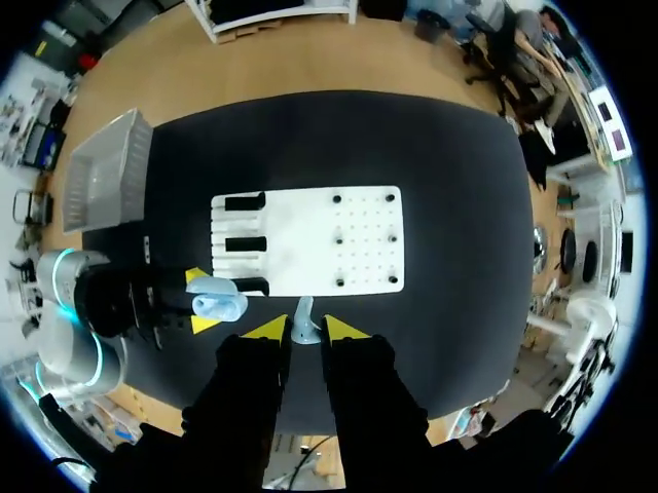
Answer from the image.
I'd like the distance from the camera to the surface at (268, 179).
Options: 6.0 inches | 2.9 inches | 27.1 inches | 12.8 inches
12.8 inches
the surface at (464, 232) further than 30 inches from cam
Options: Yes | No
No
I need the actual distance from the surface at (464, 232) to the surface at (447, 136), not the on-screen one.
Options: 7.0 inches | 23.7 inches | 12.9 inches | 43.5 inches
7.0 inches
